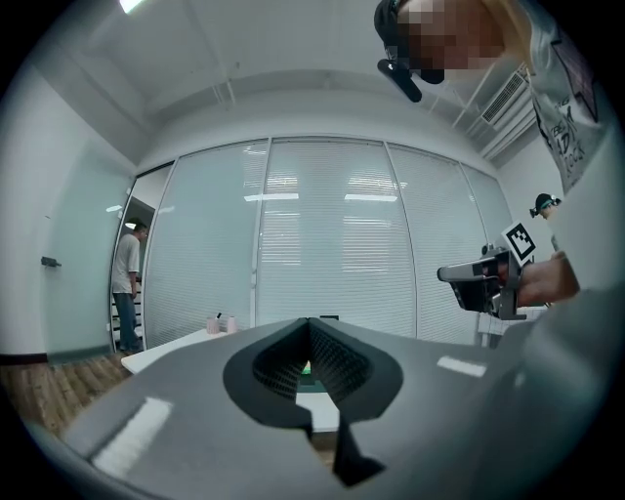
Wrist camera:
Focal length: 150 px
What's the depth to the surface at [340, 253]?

38.2 in.

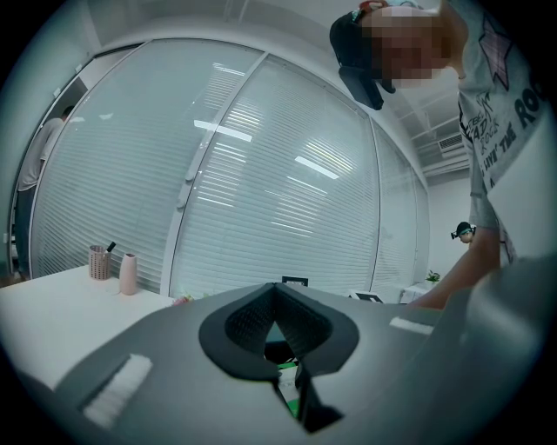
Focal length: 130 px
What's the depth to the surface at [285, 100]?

24.1 in.

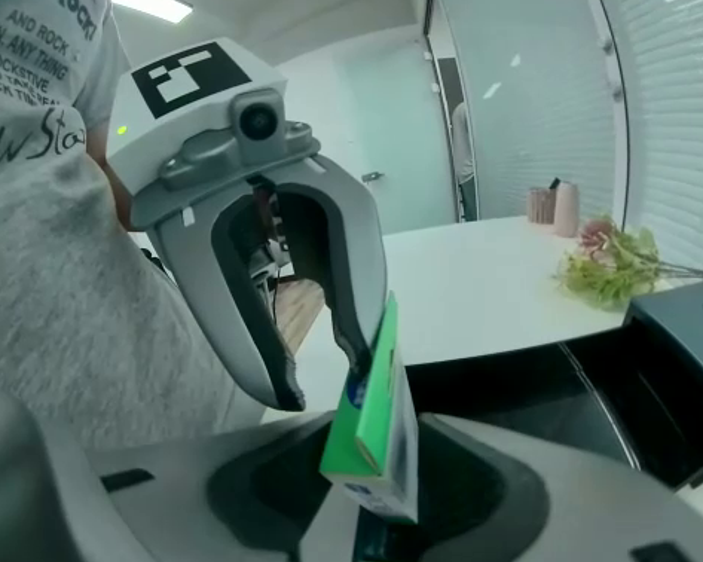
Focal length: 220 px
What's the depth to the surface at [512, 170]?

29.7 in.

